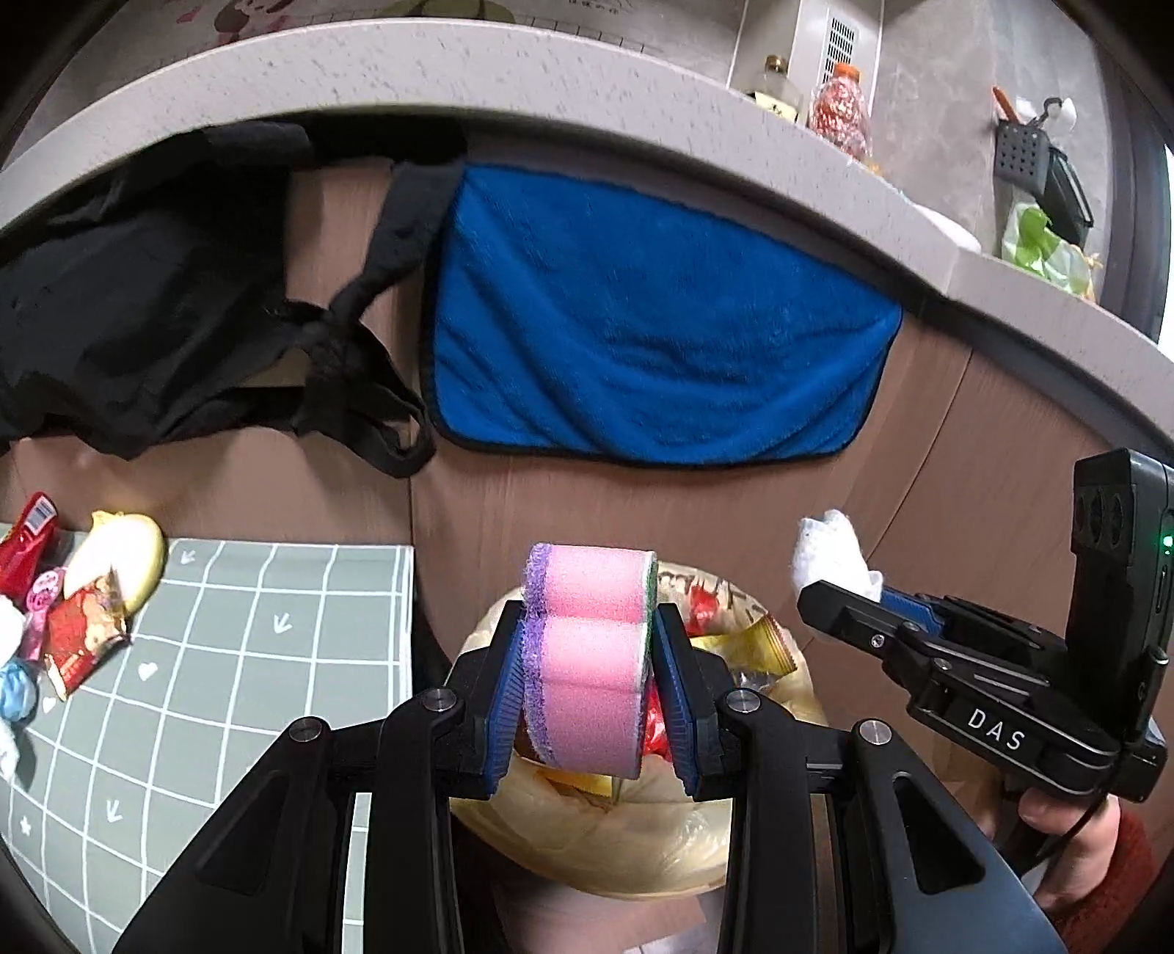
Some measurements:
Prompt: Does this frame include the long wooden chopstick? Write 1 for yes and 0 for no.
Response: 0

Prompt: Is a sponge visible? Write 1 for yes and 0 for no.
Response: 1

